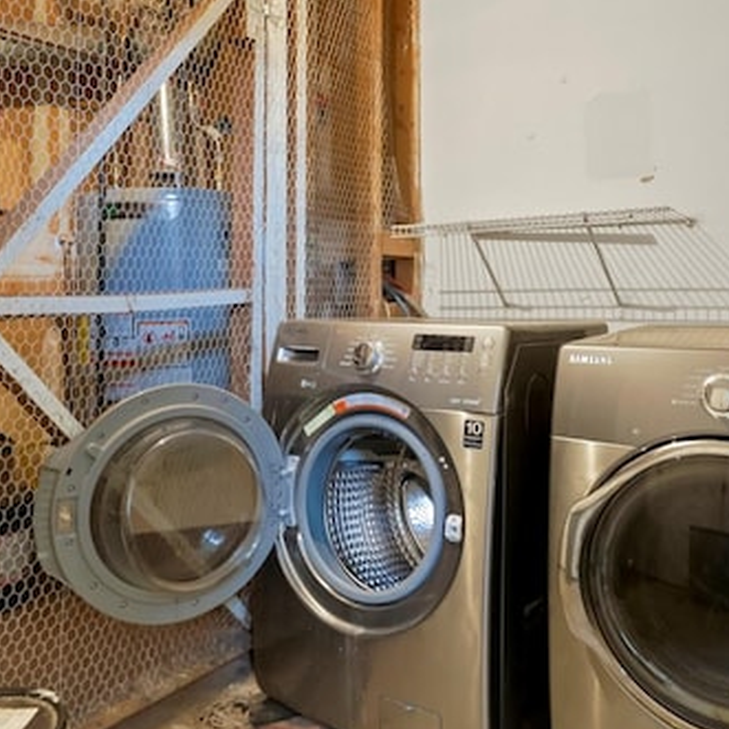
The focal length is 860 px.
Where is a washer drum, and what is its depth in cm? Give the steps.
Position in the image: (379, 518)
Edges: (375, 457), (382, 591)
Size in the image = sqrt((382 - 375)^2 + (591 - 457)^2) = 134 px
Actual size: about 25.8 cm
Depth = focal length * actual size / size in the image = 860 * 25.8 / 134 = 165.6 cm
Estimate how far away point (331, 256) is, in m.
2.158
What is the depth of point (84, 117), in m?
1.597
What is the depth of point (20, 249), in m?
1.465
